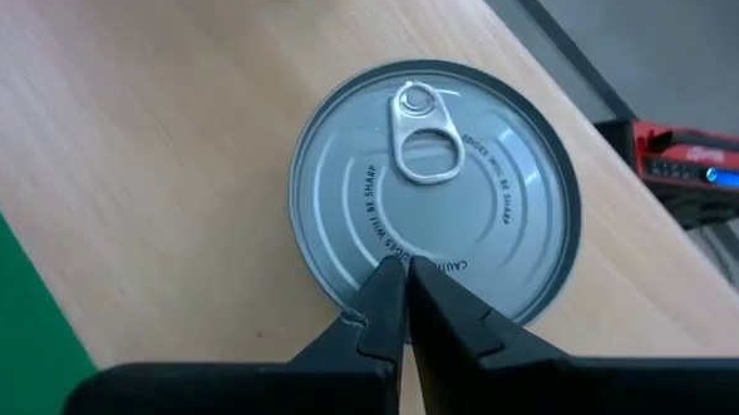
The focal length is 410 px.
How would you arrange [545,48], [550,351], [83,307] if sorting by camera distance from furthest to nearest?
[545,48] > [83,307] > [550,351]

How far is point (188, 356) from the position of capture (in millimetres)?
121

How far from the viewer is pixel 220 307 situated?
4.93 inches

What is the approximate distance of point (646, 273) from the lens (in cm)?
15.0

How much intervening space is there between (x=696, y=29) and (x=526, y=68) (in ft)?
6.329

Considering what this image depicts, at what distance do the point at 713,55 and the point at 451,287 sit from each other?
2.015m

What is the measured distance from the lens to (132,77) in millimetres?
139

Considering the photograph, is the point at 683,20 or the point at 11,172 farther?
the point at 683,20

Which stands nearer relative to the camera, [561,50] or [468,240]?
[468,240]

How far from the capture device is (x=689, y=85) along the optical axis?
1.468m

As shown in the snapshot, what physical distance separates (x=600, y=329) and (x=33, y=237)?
0.613 ft

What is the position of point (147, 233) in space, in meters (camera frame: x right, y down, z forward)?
(-0.069, 0.008, 0.127)

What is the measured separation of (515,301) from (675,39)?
190.2 cm

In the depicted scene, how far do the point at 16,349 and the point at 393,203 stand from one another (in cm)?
11.8

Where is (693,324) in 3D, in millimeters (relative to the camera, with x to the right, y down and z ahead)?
(120, 43, 148)

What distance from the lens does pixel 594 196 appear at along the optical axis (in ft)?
0.508

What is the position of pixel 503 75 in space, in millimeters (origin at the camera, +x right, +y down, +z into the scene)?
(54, -53, 162)

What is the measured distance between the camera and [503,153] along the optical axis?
128 mm

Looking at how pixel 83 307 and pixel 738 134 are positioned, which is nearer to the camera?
pixel 83 307

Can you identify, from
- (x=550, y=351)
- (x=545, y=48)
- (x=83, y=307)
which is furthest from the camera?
(x=545, y=48)

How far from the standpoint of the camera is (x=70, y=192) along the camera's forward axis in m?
0.127

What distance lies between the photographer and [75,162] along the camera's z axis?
0.424 ft

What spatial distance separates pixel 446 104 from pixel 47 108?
0.424ft
